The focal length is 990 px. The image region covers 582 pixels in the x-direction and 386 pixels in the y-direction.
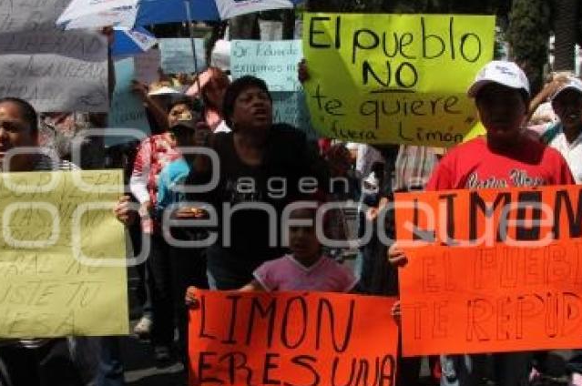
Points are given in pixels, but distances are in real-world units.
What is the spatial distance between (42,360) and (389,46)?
2447 millimetres

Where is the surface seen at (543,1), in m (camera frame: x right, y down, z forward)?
(7.91, -6.02, 31.35)

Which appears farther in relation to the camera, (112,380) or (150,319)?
(150,319)

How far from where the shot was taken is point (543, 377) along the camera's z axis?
5.99 meters

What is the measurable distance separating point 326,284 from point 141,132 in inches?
135

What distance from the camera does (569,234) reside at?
3810 millimetres

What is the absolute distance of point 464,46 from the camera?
512cm

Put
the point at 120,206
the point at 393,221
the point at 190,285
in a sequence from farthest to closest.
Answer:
the point at 190,285, the point at 393,221, the point at 120,206

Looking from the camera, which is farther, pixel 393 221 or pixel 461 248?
pixel 393 221

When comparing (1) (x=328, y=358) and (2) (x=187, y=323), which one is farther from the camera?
(2) (x=187, y=323)

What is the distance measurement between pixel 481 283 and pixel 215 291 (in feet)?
3.37

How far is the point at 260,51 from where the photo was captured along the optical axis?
766cm

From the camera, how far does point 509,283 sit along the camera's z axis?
12.5 ft

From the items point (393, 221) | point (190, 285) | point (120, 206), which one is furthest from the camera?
point (190, 285)

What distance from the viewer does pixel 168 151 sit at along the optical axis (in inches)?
244

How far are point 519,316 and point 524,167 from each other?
58cm

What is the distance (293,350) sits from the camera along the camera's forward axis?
12.7 ft

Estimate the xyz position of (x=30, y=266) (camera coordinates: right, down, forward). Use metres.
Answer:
(-1.00, 0.28, 3.77)

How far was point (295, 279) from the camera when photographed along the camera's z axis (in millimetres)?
4009

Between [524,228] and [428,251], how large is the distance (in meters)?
0.38

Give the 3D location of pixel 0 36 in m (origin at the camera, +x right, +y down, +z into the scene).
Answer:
(-1.53, -0.82, 5.18)

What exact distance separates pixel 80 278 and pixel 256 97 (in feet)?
3.86

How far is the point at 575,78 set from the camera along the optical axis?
543cm
